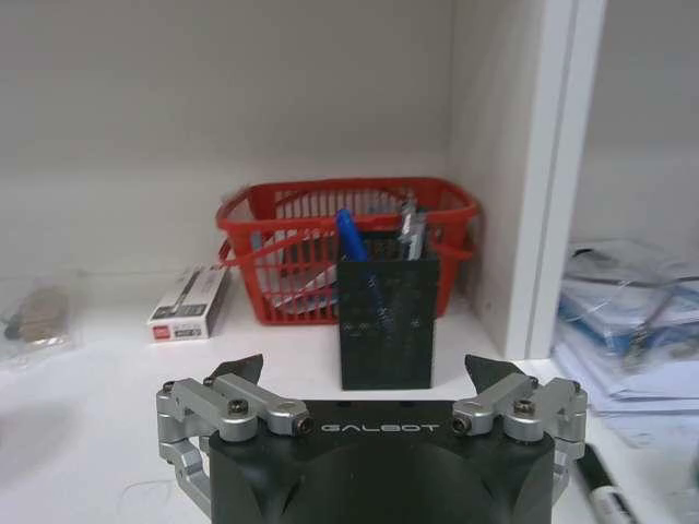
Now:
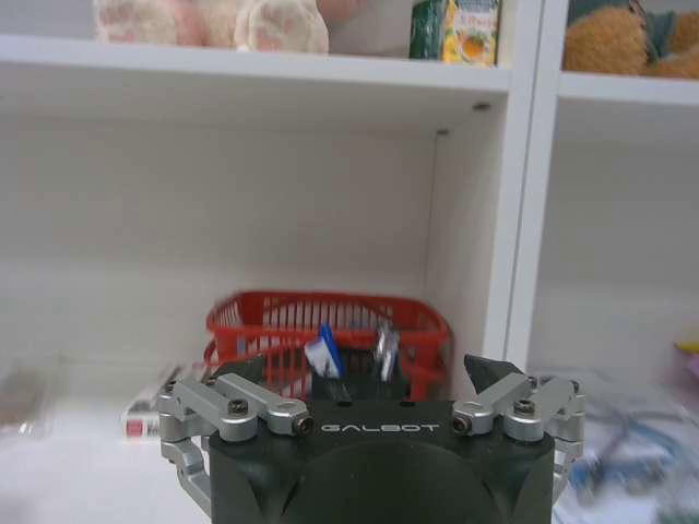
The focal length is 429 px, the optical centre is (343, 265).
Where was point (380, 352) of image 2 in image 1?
[405, 233]
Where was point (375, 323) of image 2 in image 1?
[396, 206]
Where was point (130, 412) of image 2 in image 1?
[154, 318]
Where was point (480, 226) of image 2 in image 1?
[515, 78]
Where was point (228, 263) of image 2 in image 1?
[232, 157]
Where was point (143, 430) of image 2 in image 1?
[170, 335]
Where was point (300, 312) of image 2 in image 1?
[315, 202]
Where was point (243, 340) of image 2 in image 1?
[257, 236]
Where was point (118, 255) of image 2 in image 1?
[113, 160]
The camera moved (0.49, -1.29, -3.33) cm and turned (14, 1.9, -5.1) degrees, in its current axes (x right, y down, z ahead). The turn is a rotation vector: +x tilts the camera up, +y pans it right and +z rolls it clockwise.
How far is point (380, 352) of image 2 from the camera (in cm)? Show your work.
Match in image 1: (405, 233)
Lens distortion: small
Without the rotation = (405, 233) rotated by (-14, -1.9, 5.1) degrees = (389, 343)
Parallax in x = 389 − 380 = 9 px, too small to triangulate
Depth by eye ≈ 38.0 cm
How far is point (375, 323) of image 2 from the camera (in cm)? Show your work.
Match in image 1: (396, 206)
Lens distortion: small
Without the rotation = (396, 206) rotated by (-14, -1.9, 5.1) degrees = (382, 316)
Parallax in x = 382 − 375 = 7 px, too small to triangulate
Depth by eye ≈ 57.6 cm
